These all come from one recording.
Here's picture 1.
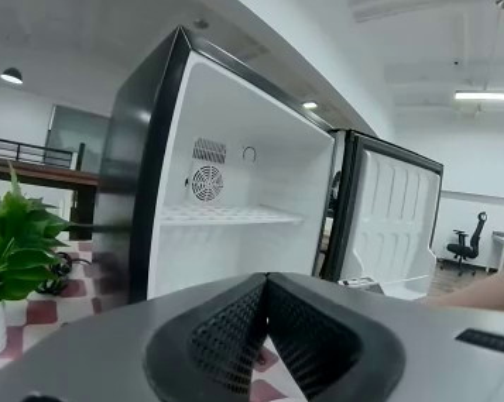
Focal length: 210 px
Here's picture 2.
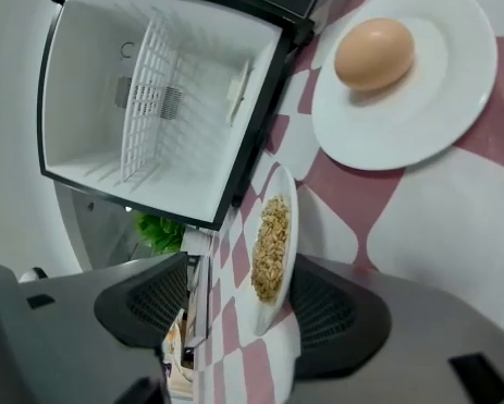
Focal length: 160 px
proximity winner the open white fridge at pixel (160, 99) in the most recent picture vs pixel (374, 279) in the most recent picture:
pixel (374, 279) in the most recent picture
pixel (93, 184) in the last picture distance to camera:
0.8 ft
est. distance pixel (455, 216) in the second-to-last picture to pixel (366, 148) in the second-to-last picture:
15.1 ft
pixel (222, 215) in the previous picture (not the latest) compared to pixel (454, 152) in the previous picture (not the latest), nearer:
pixel (222, 215) in the previous picture (not the latest)
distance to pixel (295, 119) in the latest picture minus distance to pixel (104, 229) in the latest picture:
-9.6 ft
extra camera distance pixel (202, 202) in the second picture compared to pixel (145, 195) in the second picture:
0.2 ft
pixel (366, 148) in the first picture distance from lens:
1.5 ft
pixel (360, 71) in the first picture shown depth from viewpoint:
7.7 ft
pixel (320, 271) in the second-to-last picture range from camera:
1.6 ft
